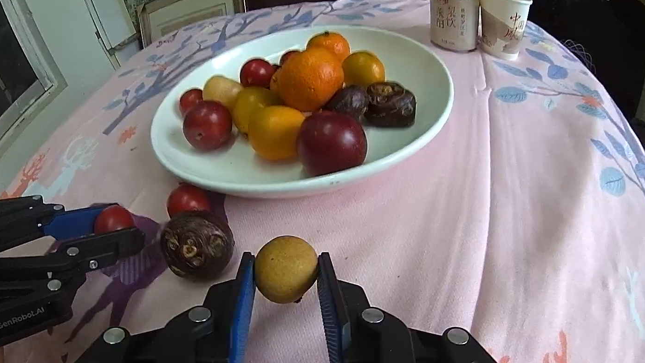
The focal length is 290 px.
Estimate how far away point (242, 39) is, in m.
0.434
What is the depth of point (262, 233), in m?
0.172
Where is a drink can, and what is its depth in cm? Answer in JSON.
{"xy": [454, 13], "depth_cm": 24.2}
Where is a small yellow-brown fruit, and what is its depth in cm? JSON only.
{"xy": [286, 275], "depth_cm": 10.4}
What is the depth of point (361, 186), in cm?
17.8
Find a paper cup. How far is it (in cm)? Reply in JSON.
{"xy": [506, 21], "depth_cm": 20.9}
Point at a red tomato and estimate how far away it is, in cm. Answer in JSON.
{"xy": [114, 219], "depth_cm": 15.8}
